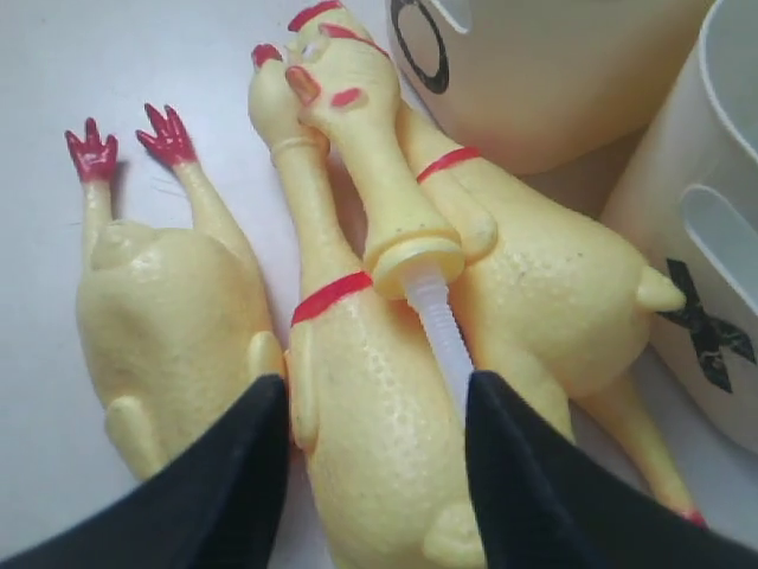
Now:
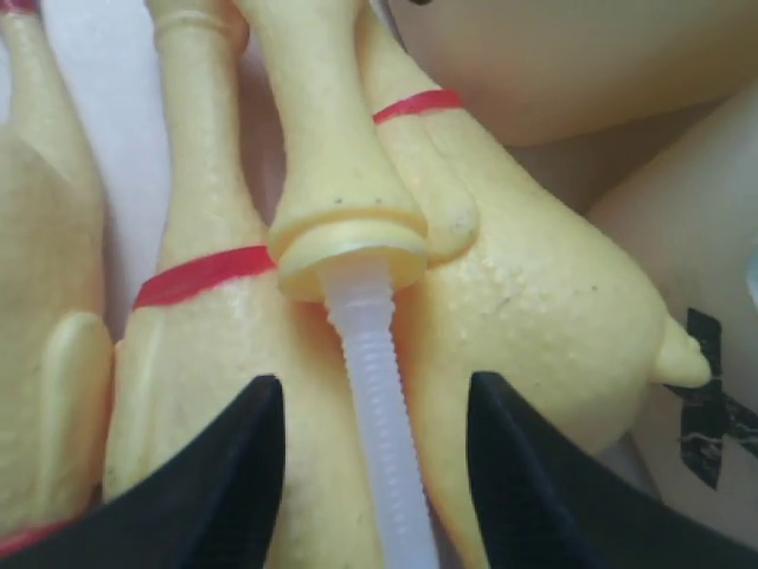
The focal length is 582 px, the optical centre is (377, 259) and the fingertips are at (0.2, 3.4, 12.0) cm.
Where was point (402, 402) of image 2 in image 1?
[460, 341]
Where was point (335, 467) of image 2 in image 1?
[430, 394]
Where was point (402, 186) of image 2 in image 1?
[439, 215]
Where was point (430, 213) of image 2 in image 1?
[462, 229]
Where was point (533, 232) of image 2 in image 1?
[534, 228]
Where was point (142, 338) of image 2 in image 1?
[300, 340]
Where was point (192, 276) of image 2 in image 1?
[323, 298]
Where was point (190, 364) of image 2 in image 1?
[331, 349]
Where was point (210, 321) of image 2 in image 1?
[339, 322]
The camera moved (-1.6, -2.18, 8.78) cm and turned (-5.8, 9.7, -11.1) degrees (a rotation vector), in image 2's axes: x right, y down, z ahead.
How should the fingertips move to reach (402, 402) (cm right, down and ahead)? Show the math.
Match in image 1: (460, 341)
Lens distortion: small
Corrected for the turn = (460, 341) rotated by (5.8, -9.7, 11.1) degrees = (350, 286)
Disparity in y = 286 − 402 = -116 px
Pixels from centre = 286 − 259 = 27 px
Depth = (focal length × move down − pixels from centre × move ahead) / disparity = (582 × (-2.18) − 27 × 8.78) / (-116) = (-1268.76 − 237.06) / (-116) = -1505.82 / (-116) = 13.0 cm
Right of the camera = (x − centre x) × depth / focal length = (402 − 377) × 13.0 / 582 = 0.6 cm
Down from the camera = (y − centre y) × depth / focal length = (402 − 259) × 13.0 / 582 = 3.2 cm
From the fingertips = (right, down, depth) − fingertips = (0.6, 3.2, 13.0) − (0.2, 3.4, 12.0) = (0.4, -0.2, 1.0) cm
Is that point where the fingertips would close? maybe
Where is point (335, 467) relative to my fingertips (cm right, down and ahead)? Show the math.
Match in image 1: (430, 394)
Lens distortion: small
Corrected for the turn = (430, 394) rotated by (5.8, -9.7, 11.1) degrees = (311, 332)
Disparity in y = 332 − 467 = -135 px
Pixels from centre = 332 − 259 = 73 px
Depth = (focal length × move down − pixels from centre × move ahead) / disparity = (582 × (-2.18) − 73 × 8.78) / (-135) = (-1268.76 − 640.94) / (-135) = -1909.7 / (-135) = 14.1 cm
Right of the camera = (x − centre x) × depth / focal length = (335 − 377) × 14.1 / 582 = -1.0 cm
Down from the camera = (y − centre y) × depth / focal length = (467 − 259) × 14.1 / 582 = 5.0 cm
From the fingertips = (right, down, depth) − fingertips = (-1.0, 5.0, 14.1) − (0.2, 3.4, 12.0) = (-1.2, 1.6, 2.1) cm
Is that point where the fingertips would close? no
